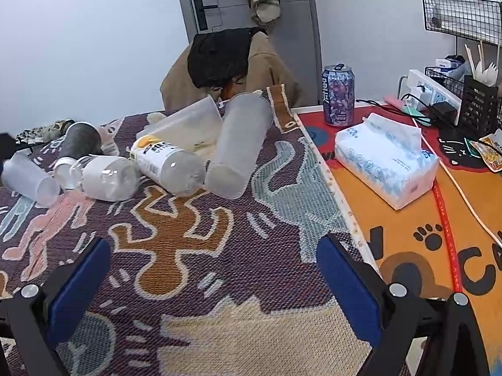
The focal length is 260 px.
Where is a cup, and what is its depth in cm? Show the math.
Location: (249, 115)
Opposite edges: (218, 139), (259, 151)
Size in pixels = sqrt((259 - 218)^2 + (151 - 139)^2) = 43 px
Physical size ≈ 6.1 cm
Depth = focal length * physical size / size in pixels = 260 * 6.1 / 43 = 36.9 cm
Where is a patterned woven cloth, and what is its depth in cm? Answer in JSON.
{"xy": [213, 317], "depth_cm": 20.3}
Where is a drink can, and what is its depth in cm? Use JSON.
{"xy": [338, 77], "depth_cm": 41.3}
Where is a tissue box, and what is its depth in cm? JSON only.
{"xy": [383, 151], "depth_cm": 27.9}
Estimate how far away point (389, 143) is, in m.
0.278
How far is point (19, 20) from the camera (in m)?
1.410
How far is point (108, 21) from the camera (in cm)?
151.9
